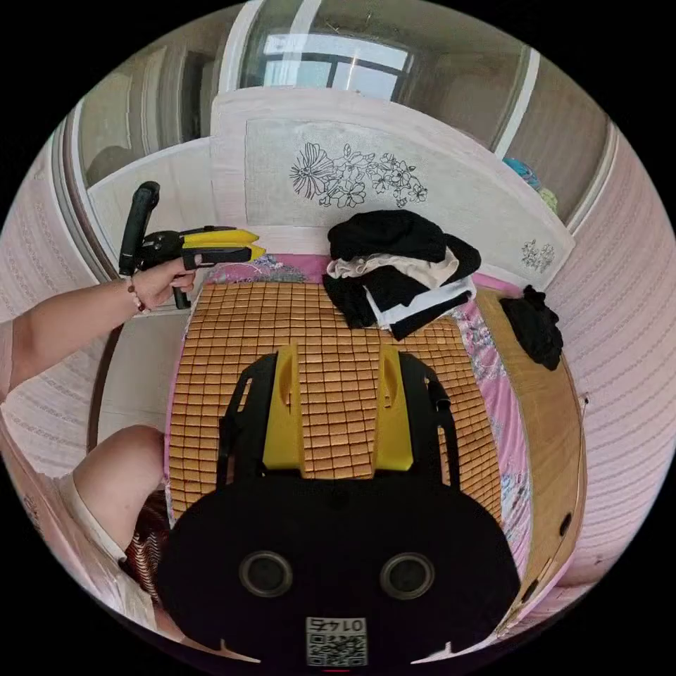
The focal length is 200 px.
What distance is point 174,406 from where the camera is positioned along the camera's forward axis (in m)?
0.333

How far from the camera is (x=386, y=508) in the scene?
0.136 ft

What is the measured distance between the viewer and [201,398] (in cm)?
35.8

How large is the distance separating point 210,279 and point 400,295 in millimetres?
556

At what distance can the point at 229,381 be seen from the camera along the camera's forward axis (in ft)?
1.286

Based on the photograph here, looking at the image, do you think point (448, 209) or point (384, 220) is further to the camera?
point (448, 209)

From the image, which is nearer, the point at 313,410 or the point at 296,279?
the point at 313,410

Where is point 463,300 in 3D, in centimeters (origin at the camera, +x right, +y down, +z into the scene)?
(33.2, -12.3, 46.5)

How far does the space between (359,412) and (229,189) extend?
0.702m

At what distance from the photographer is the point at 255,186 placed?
42.6cm

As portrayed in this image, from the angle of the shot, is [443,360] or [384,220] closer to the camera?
[384,220]

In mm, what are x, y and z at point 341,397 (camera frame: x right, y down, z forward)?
(4, 113, 429)

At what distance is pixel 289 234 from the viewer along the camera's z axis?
57.6cm

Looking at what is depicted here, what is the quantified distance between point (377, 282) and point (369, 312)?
92 mm

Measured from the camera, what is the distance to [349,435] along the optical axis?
391mm

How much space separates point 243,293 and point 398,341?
45.2cm

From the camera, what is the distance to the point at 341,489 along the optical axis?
4.7cm

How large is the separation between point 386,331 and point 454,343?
247 mm

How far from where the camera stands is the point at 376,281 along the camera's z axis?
44.1cm

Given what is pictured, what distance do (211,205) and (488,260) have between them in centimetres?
111.8

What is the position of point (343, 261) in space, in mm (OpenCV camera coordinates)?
(10, -215, 478)
